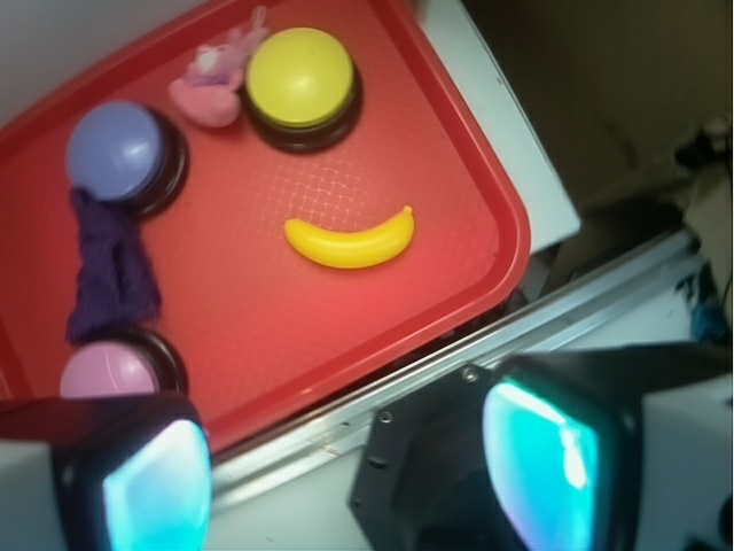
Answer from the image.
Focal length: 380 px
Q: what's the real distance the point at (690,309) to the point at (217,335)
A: Around 345 mm
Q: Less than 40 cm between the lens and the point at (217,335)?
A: Yes
